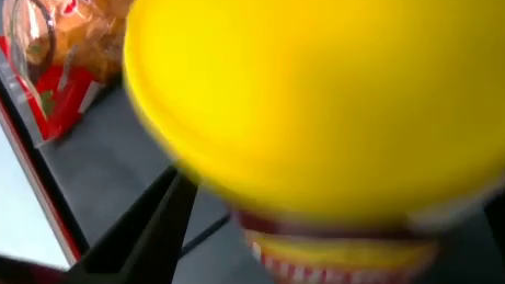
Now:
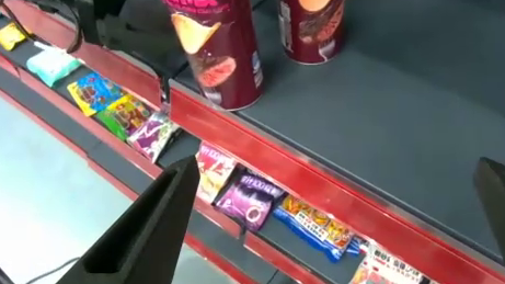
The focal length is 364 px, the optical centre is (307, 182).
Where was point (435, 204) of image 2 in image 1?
out of view
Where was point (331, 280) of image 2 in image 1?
out of view
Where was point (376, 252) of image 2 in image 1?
out of view
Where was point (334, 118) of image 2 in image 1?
out of view
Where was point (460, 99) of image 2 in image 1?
out of view
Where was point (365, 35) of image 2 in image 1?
out of view
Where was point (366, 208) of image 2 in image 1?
out of view
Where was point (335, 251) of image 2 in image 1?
out of view
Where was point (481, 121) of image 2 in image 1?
out of view
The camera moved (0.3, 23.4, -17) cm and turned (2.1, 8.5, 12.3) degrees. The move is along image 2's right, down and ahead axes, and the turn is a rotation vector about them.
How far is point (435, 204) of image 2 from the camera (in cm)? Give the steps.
Same point in image 1: out of view, so can't triangulate
Depth by eye ≈ 29.8 cm
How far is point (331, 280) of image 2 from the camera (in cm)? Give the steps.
Same point in image 1: out of view, so can't triangulate
Depth by eye ≈ 69.1 cm
